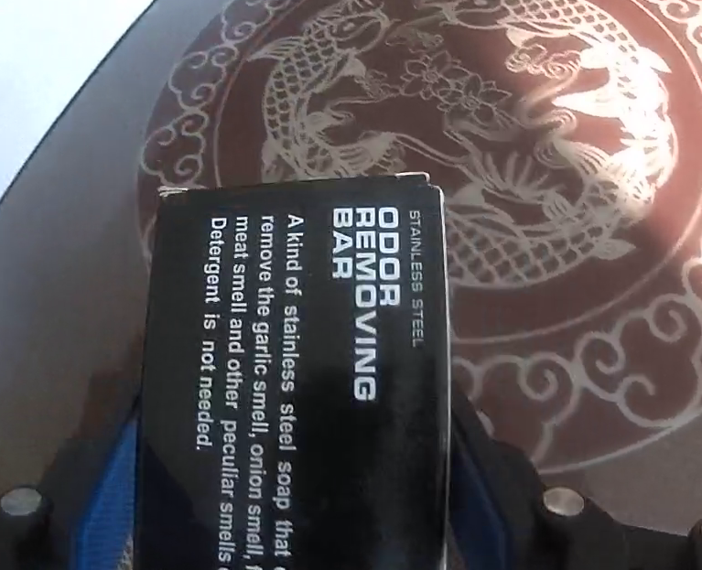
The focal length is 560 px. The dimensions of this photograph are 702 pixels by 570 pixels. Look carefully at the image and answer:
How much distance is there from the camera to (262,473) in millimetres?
100

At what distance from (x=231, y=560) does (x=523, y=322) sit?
0.149 meters

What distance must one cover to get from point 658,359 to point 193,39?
33.0 centimetres

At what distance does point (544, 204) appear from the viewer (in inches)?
8.86

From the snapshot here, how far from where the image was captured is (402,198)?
11.5 cm

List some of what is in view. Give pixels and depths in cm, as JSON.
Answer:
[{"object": "black carton", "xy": [297, 442], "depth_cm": 10.1}]

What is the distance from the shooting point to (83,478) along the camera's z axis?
0.266ft

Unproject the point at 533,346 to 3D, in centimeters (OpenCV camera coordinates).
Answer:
(6.9, 2.4, 20.6)

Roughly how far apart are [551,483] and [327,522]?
0.396 ft

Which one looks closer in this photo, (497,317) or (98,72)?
(497,317)

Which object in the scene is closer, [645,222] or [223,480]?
[223,480]

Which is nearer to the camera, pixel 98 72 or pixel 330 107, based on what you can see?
pixel 330 107

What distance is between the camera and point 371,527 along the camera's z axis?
0.095 meters

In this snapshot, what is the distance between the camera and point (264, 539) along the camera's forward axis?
0.096m

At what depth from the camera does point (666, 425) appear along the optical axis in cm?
17.9

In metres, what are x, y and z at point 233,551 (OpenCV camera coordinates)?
(-0.021, 0.050, 0.096)

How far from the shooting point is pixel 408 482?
0.098 m

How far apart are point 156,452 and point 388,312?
52 mm
